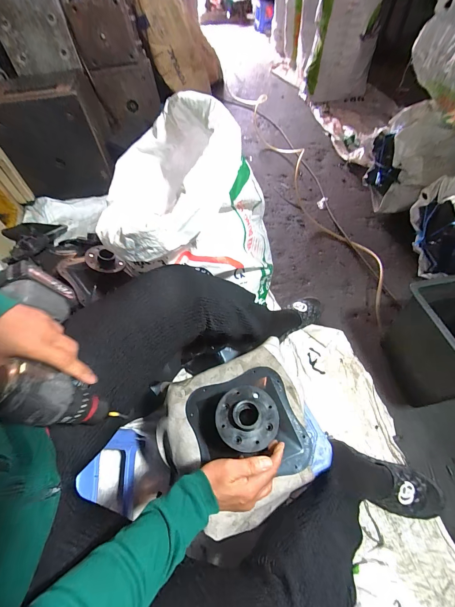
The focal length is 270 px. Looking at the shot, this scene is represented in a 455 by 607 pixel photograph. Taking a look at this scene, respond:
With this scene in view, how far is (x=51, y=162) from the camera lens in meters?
1.126

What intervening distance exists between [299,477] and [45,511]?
344 mm

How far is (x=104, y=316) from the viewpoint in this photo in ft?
1.404

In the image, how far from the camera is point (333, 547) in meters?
0.390

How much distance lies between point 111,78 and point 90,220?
2.190 ft

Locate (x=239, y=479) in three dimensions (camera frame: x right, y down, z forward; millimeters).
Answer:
(16, 232, 353)

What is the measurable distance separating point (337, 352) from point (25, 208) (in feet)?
4.631

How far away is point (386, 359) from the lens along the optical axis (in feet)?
2.538

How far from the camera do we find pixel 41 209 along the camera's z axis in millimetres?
1218

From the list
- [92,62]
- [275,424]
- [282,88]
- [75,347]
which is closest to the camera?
[75,347]

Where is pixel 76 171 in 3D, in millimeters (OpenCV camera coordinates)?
(-663, -580, 1169)

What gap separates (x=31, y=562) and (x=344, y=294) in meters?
0.943

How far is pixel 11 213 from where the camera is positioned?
1.154m

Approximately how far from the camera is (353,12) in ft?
5.033

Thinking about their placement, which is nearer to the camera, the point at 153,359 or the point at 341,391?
the point at 153,359

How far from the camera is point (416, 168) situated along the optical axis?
0.968 meters

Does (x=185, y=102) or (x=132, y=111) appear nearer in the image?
(x=185, y=102)

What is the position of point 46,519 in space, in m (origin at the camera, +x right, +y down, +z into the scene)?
(-0.198, 0.236, 0.292)

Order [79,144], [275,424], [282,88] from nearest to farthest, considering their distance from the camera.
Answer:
[275,424], [79,144], [282,88]

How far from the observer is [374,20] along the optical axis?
1.626m

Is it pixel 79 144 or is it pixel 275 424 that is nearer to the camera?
pixel 275 424

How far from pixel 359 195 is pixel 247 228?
852 millimetres

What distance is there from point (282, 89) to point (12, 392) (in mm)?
2558
